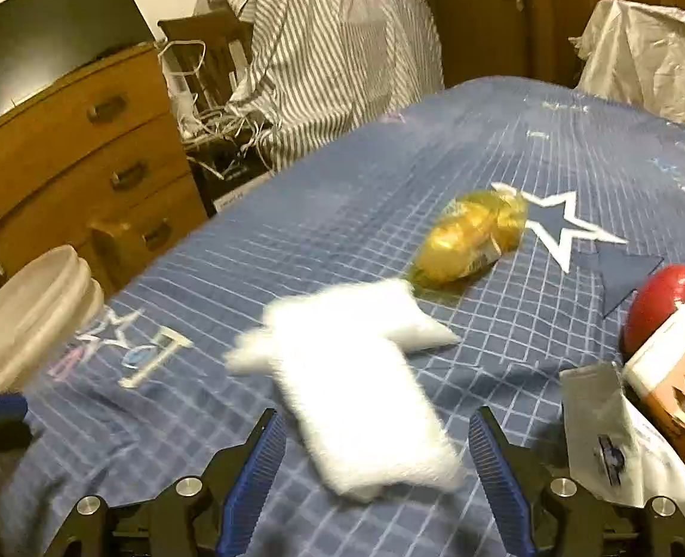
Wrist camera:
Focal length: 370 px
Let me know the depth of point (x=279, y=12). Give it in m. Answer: 1.014
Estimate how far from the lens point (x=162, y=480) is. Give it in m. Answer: 0.148
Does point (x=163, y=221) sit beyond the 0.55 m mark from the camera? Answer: yes
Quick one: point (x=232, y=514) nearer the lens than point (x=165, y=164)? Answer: yes
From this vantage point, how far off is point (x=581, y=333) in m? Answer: 0.186
